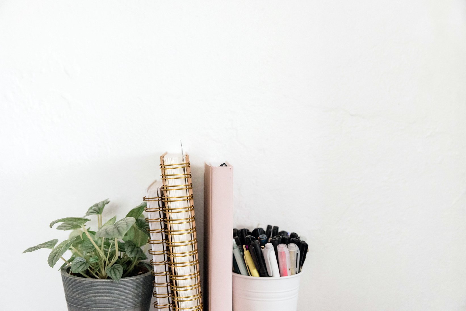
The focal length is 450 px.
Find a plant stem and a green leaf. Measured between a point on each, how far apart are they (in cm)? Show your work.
Plant stem: pixel (93, 242), depth ≈ 63.4 cm
Green leaf: pixel (71, 221), depth ≈ 63.0 cm
Offset in the image plane ≈ 4.2 cm
Depth offset = 63.4 - 63.0 = 0.4 cm
Distance = √(offset in the image plane² + depth offset²) = √(4.2² + 0.4²) = 4.2 cm
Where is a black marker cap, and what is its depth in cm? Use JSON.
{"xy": [258, 258], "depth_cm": 66.4}
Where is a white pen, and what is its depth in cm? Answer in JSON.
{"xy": [270, 260], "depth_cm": 66.1}
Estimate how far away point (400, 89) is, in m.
0.814
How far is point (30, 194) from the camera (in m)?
0.756
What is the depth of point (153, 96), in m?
0.769
